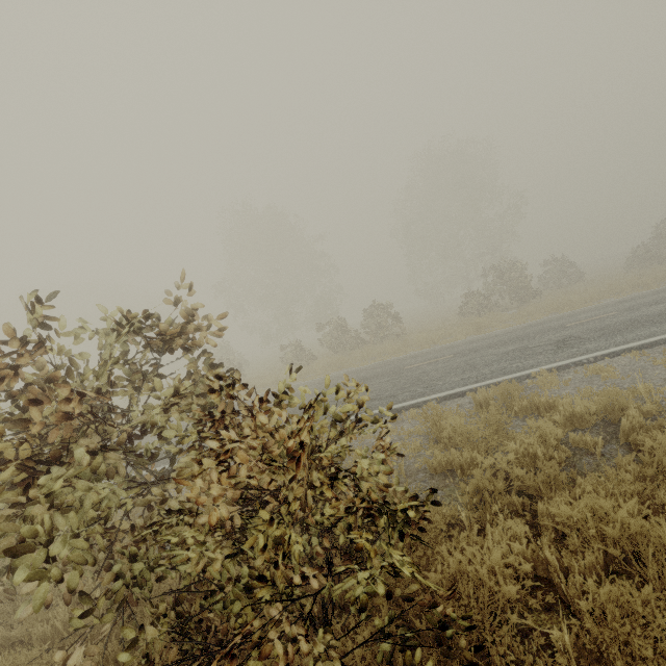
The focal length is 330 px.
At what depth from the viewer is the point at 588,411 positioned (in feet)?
16.8

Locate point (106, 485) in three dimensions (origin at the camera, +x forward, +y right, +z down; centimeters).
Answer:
(296, -201, 135)

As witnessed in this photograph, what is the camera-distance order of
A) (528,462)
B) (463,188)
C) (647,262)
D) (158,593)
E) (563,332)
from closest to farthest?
1. (158,593)
2. (528,462)
3. (563,332)
4. (647,262)
5. (463,188)

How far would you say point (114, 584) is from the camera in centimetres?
236

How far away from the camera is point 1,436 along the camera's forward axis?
8.96ft

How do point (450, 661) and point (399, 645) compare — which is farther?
point (450, 661)

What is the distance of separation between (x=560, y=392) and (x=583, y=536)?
433cm

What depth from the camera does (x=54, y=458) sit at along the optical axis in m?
2.73

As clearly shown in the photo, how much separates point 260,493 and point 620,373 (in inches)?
313

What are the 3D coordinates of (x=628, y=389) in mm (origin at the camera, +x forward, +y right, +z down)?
(6027, 5340, 1027)

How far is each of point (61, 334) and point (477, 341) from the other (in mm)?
13011

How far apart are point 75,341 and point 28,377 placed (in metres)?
0.57

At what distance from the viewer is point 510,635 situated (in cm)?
257

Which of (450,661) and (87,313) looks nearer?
(450,661)

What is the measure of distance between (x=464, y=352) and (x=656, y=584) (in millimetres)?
9506

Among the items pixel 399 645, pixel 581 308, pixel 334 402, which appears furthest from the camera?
pixel 581 308

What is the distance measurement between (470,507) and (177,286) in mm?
4598

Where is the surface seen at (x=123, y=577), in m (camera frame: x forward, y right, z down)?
(2.36, -1.49, 1.73)

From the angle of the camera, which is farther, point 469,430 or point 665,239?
point 665,239

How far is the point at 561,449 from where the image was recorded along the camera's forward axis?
468 centimetres
